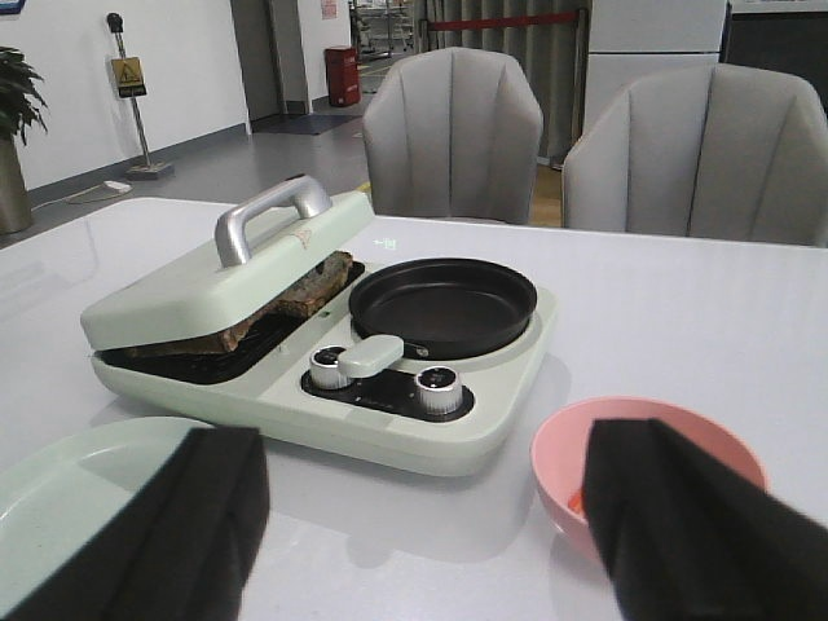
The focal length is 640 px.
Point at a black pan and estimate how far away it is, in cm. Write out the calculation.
Location: (453, 309)
Endpoints: (349, 309), (533, 309)
Size in pixels = 533 - 349 = 184 px
Real size ≈ 15.6 cm
Depth = focal length * real size / size in pixels = 640 * 15.6 / 184 = 54.3 cm
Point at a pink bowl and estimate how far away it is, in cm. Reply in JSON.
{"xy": [559, 445], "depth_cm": 41.9}
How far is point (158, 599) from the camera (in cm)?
6.7
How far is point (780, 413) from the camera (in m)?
0.514
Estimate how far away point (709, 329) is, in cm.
63.9
